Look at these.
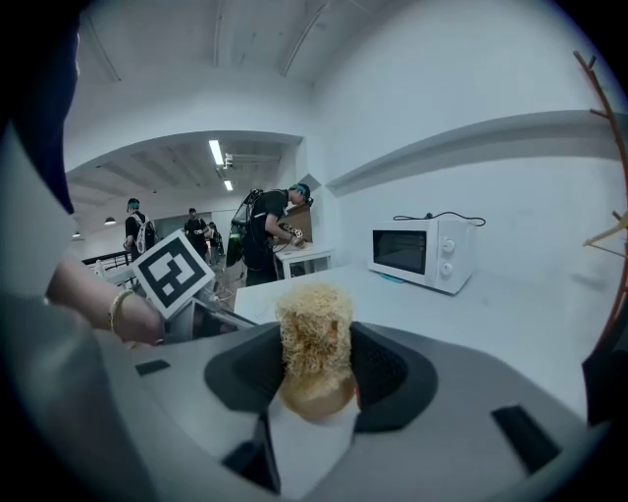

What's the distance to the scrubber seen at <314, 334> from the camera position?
Close to 0.3 feet.

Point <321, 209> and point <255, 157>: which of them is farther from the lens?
My answer is point <255, 157>.

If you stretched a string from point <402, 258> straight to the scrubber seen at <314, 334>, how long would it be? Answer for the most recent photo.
Estimated: 1.9 feet.

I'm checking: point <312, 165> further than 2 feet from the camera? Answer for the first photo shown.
Yes

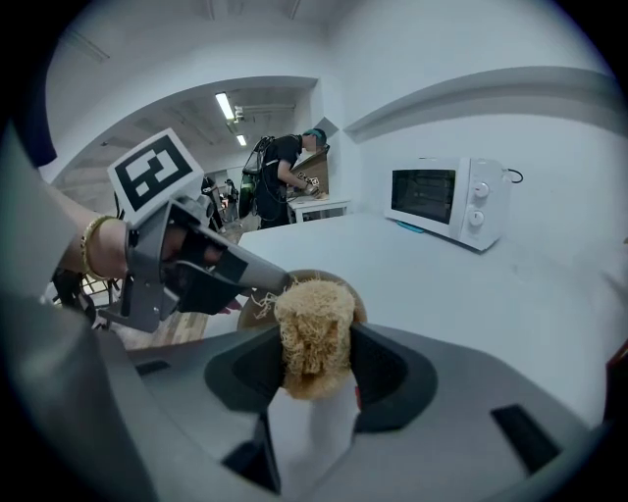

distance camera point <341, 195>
It's 5.0 feet away.

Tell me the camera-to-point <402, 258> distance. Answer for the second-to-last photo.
I'd say 1.8 feet.

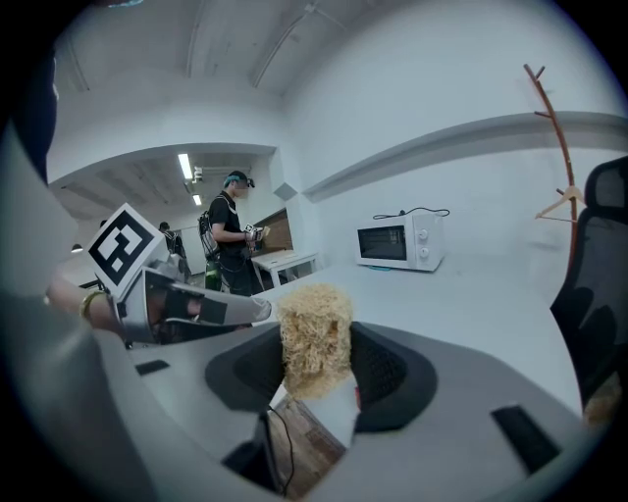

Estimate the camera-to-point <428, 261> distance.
That's 1.7 feet.

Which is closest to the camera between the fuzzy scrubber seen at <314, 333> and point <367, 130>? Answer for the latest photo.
the fuzzy scrubber seen at <314, 333>

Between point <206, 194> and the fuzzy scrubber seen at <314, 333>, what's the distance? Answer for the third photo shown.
Straight line: 19.7 feet.

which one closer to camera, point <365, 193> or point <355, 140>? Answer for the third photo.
That would be point <355, 140>.

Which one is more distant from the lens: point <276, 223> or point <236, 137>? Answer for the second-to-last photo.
Farther: point <236, 137>

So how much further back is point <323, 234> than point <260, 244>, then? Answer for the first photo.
About 1.0 feet further away.

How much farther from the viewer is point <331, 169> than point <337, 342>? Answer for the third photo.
3.9 feet.

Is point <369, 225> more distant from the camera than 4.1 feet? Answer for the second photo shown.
No

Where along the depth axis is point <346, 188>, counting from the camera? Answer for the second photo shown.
Its depth is about 4.8 feet.

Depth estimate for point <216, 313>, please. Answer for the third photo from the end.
Somewhere near 0.4 feet.

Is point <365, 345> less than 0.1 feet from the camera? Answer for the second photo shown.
No

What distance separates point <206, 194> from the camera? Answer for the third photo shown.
Roughly 14.0 feet.

